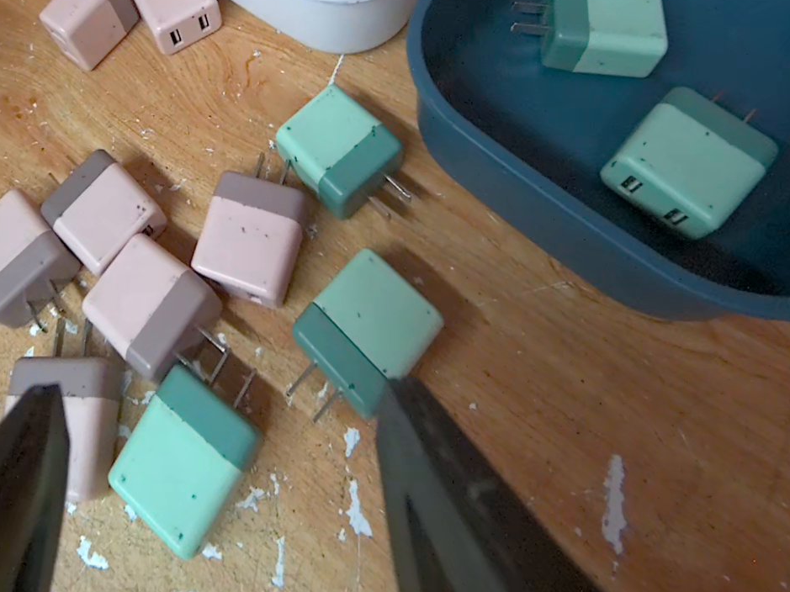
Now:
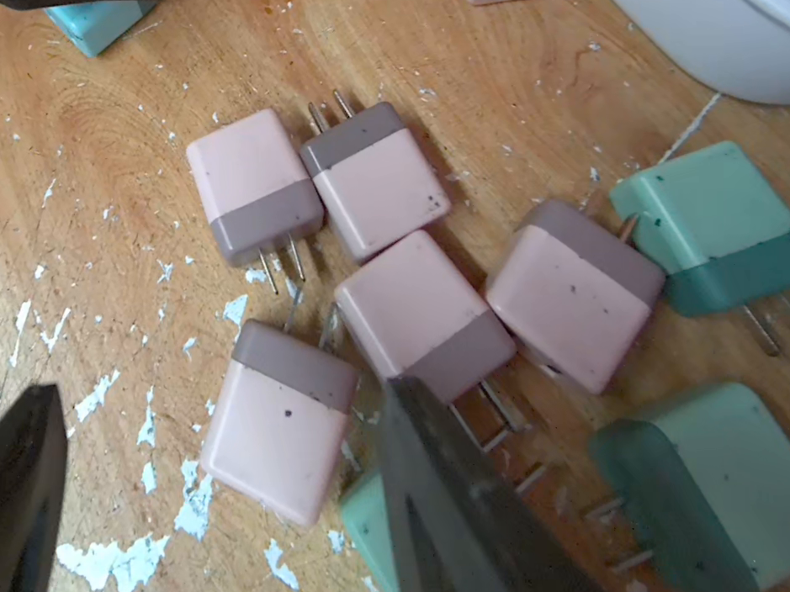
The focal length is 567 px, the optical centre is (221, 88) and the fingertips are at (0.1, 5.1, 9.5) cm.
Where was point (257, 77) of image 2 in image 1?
[17, 171]
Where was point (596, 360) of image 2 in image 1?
[266, 273]
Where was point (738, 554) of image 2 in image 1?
[373, 365]
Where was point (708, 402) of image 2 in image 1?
[346, 269]
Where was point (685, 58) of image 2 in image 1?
[307, 40]
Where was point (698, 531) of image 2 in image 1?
[348, 362]
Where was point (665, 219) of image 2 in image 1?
[298, 154]
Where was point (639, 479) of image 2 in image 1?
[308, 343]
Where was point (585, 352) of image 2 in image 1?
[259, 271]
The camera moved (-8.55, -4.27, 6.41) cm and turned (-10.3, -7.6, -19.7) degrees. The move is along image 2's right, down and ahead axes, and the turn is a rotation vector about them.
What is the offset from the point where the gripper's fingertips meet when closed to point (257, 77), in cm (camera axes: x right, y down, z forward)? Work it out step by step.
Same point in image 1: (17, 171)
Lens distortion: small
Corrected for the turn = (17, 171) rotated by (10.3, 7.6, 19.7) degrees = (99, 11)
Disparity in x = 99 − 257 = -158 px
Pixels from centre = 99 − 221 = -122 px
Depth = (focal length × move right − pixels from centre × move ahead) / disparity = (567 × (-8.55) − (-122) × 6.41) / (-158) = (-4847.85 − (-782.02)) / (-158) = -4065.83 / (-158) = 25.7 cm
Right of the camera = (x − centre x) × depth / focal length = (257 − 221) × 25.7 / 567 = 1.6 cm
Down from the camera = (y − centre y) × depth / focal length = (77 − 88) × 25.7 / 567 = -0.5 cm
Offset = (right, down, depth) − fingertips = (1.6, -0.5, 25.7) − (0.1, 5.1, 9.5) = (1.5, -5.6, 16.2) cm
Between the fingers? no
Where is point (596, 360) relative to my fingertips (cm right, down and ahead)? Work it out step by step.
Same point in image 1: (266, 273)
Lens distortion: small
Corrected for the turn = (266, 273) rotated by (10.3, 7.6, 19.7) degrees = (291, 185)
Disparity in x = 291 − 596 = -305 px
Pixels from centre = 291 − 221 = 70 px
Depth = (focal length × move right − pixels from centre × move ahead) / disparity = (567 × (-8.55) − 70 × 6.41) / (-305) = (-4847.85 − 448.7) / (-305) = -5296.55 / (-305) = 17.4 cm
Right of the camera ≈ 11.5 cm
Down from the camera ≈ 7.8 cm
Offset = (right, down, depth) − fingertips = (11.5, 7.8, 17.4) − (0.1, 5.1, 9.5) = (11.4, 2.7, 7.9) cm
Between the fingers? no
